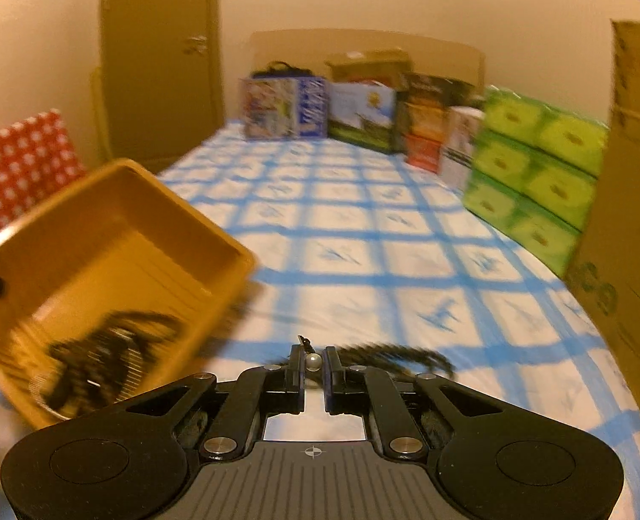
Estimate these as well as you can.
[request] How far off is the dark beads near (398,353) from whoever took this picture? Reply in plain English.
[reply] Around 0.270 meters.
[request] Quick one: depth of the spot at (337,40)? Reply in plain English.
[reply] That's 1.435 meters.
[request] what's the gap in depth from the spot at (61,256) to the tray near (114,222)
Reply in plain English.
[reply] Looks like 0.066 meters.
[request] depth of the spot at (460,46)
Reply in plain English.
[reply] About 1.391 meters.
